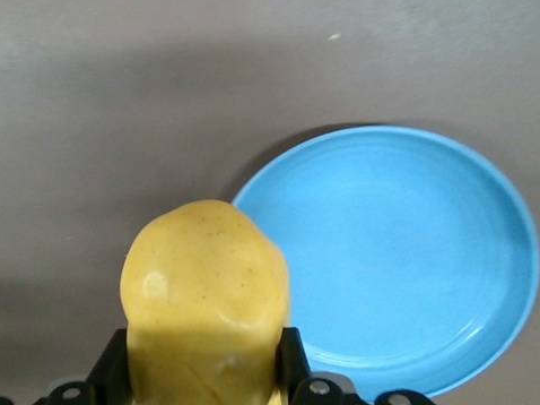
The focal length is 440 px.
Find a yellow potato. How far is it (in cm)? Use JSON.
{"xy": [203, 284], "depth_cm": 13.6}
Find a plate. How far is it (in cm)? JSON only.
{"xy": [405, 235], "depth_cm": 28.5}
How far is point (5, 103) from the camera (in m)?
0.300
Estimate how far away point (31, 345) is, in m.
0.364
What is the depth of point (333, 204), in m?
0.283
